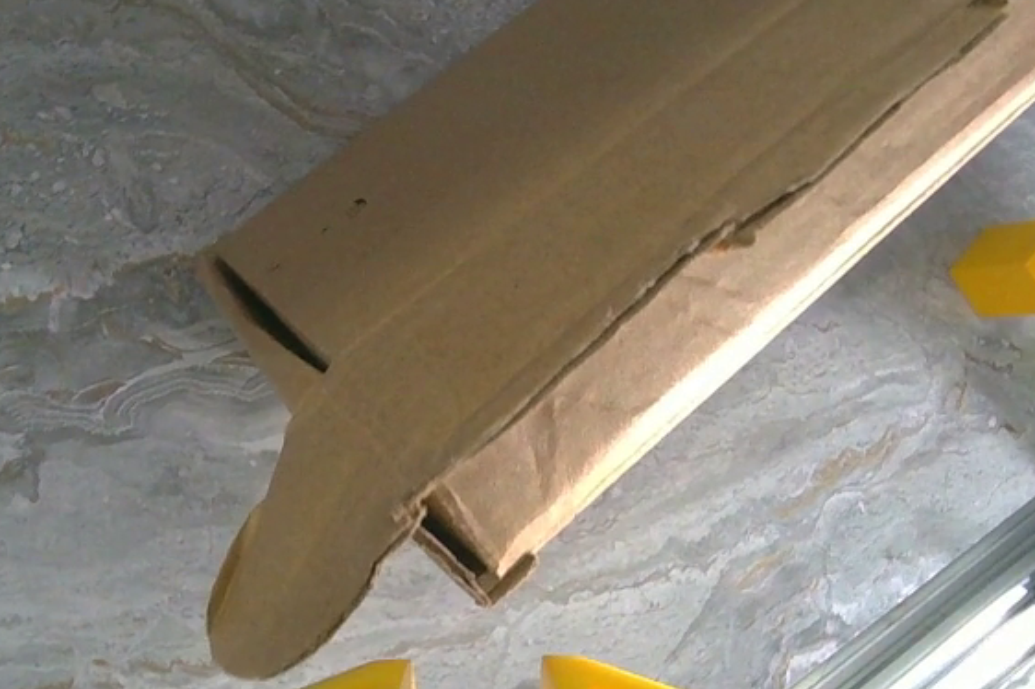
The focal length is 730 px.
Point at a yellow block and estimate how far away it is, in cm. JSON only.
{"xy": [997, 271], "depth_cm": 33.4}
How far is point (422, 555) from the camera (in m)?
0.29
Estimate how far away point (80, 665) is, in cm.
25.5
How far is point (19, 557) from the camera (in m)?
0.25
